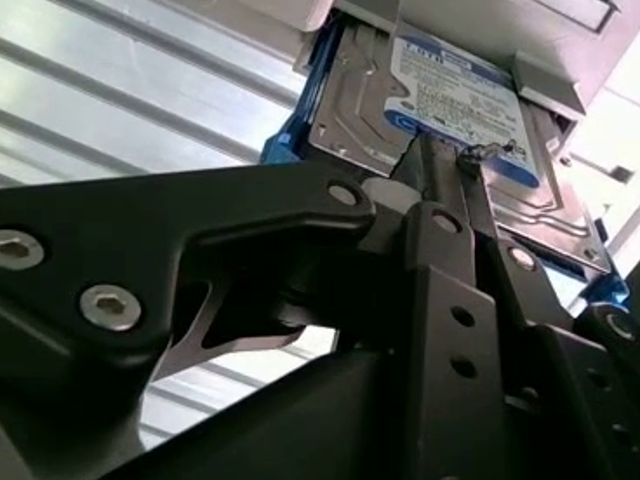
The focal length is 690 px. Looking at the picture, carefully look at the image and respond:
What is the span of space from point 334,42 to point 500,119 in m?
0.072

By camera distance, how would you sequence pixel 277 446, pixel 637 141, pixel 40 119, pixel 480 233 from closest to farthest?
pixel 277 446
pixel 480 233
pixel 637 141
pixel 40 119

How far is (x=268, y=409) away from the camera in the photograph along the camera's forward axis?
7.6 cm

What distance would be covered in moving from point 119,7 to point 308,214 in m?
0.275

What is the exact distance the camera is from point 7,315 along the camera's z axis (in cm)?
7.1

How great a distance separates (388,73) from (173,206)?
0.568 feet

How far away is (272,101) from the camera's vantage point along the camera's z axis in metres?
0.355

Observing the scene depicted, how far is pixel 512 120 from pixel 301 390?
212mm

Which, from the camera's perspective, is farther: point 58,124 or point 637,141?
point 58,124

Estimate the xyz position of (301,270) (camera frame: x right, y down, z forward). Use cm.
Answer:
(-0.3, 0.5, 11.1)

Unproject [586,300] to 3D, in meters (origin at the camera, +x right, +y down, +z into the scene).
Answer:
(0.082, 0.019, 0.206)

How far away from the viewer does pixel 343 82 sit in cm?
23.0

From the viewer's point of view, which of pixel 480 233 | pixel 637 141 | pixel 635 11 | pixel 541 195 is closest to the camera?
pixel 480 233

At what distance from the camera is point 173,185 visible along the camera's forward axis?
0.323 ft

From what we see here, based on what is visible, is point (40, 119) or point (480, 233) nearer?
point (480, 233)

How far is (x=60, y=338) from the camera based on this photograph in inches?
2.76

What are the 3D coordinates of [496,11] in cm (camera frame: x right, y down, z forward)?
(8.1, -10.6, 30.8)

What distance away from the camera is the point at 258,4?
0.184 meters

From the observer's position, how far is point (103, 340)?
0.234 feet

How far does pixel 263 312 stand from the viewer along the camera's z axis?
11.0cm

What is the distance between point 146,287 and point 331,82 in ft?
0.522

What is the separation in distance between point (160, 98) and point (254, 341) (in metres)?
0.276

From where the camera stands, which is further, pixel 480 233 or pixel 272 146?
pixel 272 146
